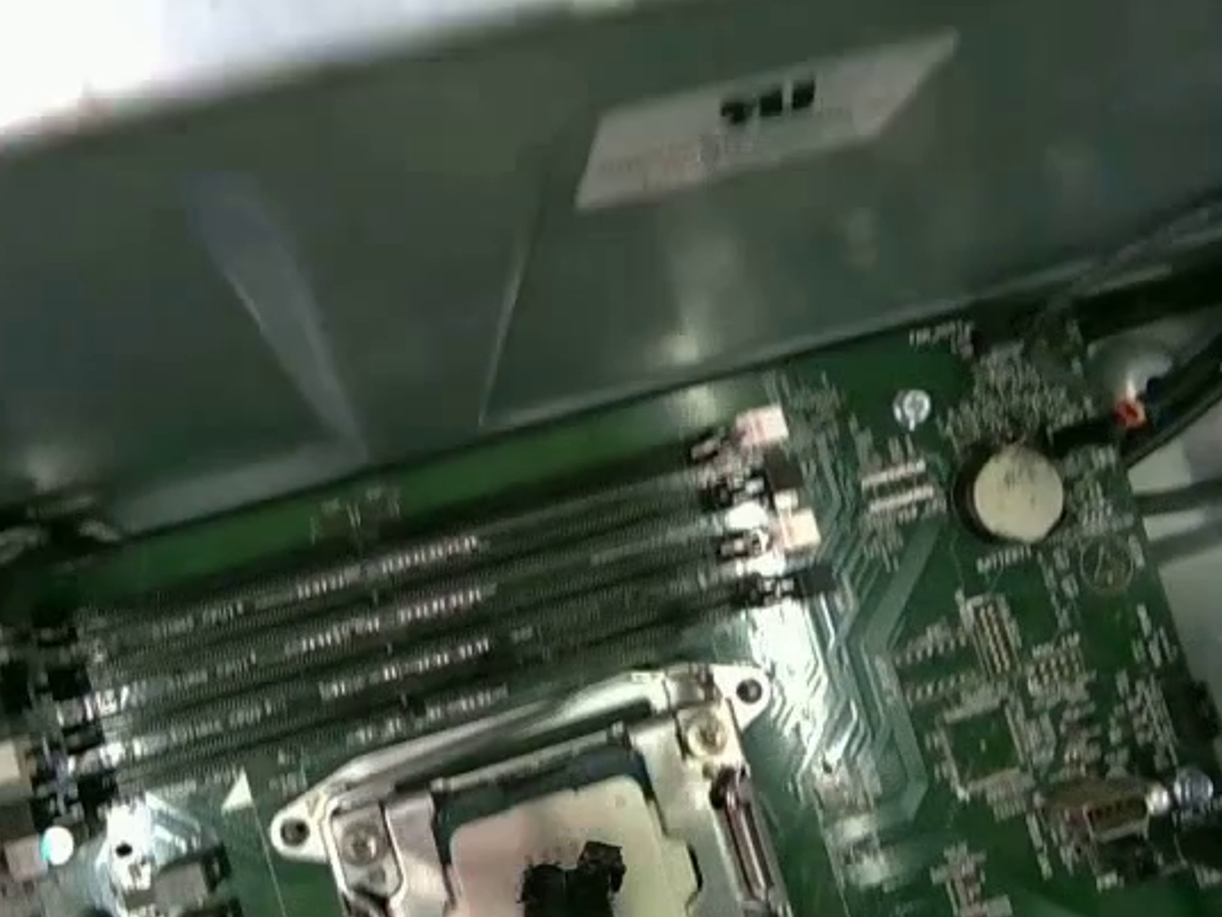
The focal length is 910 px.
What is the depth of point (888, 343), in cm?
19.4
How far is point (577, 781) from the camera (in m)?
0.17
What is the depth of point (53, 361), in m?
0.09
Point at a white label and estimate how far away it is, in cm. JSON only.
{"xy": [680, 142], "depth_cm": 7.6}
